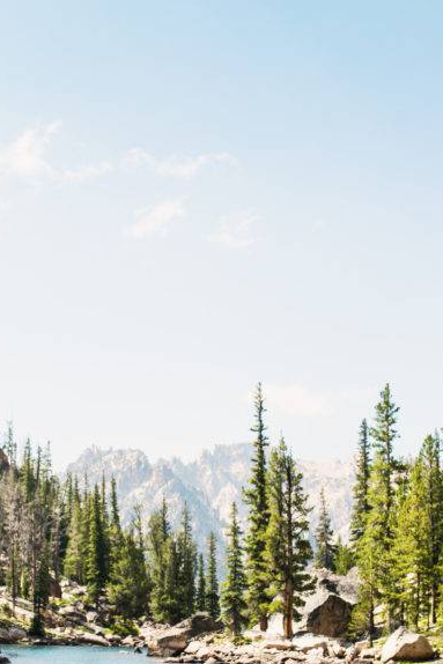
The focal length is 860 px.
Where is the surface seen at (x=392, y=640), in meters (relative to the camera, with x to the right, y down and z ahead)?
(13.29, 23.92, 64.22)

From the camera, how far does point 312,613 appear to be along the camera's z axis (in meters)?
74.7

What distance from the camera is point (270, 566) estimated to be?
244ft

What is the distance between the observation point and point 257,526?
76.4 metres

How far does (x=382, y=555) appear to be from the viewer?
73138mm

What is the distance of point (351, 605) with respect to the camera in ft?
253

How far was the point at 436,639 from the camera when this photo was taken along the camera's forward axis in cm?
6757

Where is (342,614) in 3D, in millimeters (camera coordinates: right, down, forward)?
(11126, 25891, 75860)

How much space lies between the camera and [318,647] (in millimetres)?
67853

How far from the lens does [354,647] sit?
6724 cm

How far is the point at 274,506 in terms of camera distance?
77.0 meters

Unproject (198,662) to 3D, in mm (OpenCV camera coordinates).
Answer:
(-1950, 28537, 70795)

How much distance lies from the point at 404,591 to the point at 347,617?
6.21 metres
